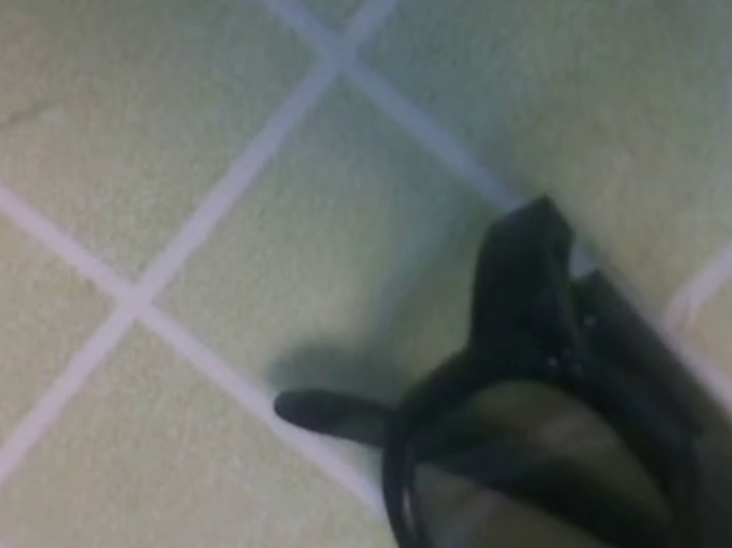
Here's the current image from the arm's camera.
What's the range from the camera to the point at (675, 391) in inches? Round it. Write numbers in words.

six inches

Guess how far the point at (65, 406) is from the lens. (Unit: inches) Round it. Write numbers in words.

seven inches

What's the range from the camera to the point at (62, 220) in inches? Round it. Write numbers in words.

six inches

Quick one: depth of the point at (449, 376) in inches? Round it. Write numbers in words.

six inches

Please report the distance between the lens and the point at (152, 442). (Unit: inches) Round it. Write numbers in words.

seven inches

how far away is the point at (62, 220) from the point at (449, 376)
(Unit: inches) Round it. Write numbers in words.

two inches

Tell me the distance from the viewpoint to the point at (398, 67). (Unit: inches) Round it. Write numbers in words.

six inches

